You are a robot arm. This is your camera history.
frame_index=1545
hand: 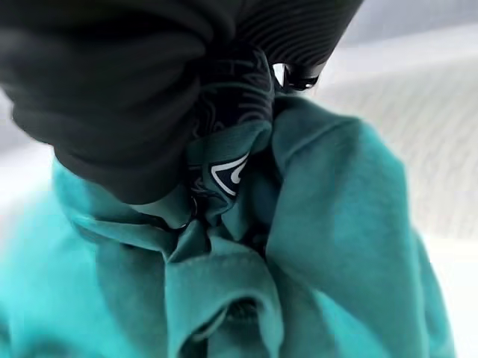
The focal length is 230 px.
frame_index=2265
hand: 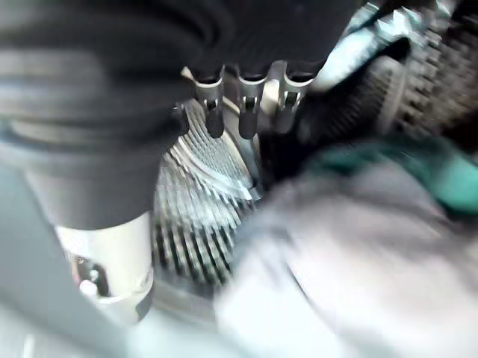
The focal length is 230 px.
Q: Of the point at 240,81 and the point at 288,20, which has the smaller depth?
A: The point at 288,20.
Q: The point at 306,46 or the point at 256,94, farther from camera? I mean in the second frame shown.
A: The point at 256,94.
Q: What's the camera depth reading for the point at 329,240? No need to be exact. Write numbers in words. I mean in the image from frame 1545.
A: Seven centimetres.
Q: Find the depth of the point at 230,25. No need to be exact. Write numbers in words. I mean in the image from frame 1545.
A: Six centimetres.
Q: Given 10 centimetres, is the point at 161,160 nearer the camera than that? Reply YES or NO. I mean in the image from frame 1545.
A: YES.
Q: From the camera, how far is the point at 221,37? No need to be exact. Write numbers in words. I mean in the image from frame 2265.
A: Seven centimetres.
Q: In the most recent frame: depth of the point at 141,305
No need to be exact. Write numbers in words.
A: Ten centimetres.
